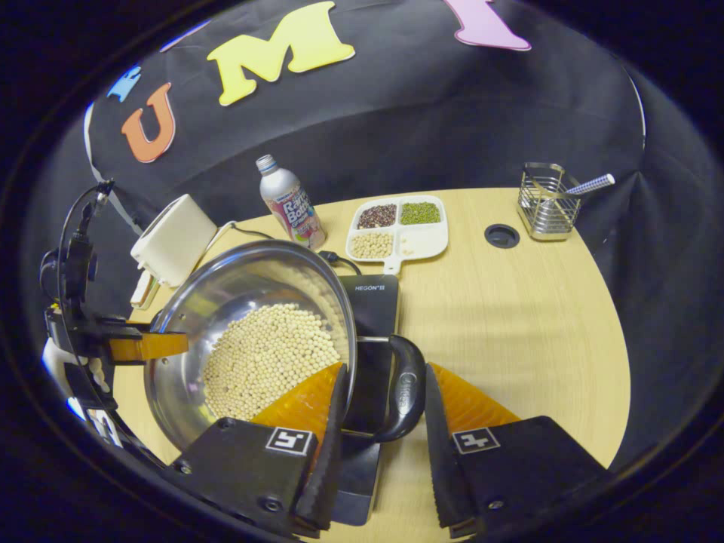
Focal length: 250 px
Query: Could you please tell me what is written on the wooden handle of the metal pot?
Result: The pot's handle is black rather than wooden, and the writing on it is too unclear to read.
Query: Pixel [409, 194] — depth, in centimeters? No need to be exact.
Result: About 47cm.
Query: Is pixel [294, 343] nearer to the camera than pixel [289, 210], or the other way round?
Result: It looks like pixel [294, 343] is nearer.
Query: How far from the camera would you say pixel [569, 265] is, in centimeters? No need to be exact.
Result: Maybe 25cm.
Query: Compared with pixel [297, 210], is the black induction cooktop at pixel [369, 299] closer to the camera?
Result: Yep
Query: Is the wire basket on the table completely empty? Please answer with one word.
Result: No
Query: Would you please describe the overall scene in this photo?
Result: A robot gripper with orange and black fingers reaches over a light wooden table, where a tilted metal pot holds many pale, round beans. Behind it are a white divided dish of beans, a bottle, a white appliance and a wire basket. Dark fabric decorated with colourful letters forms the backdrop.
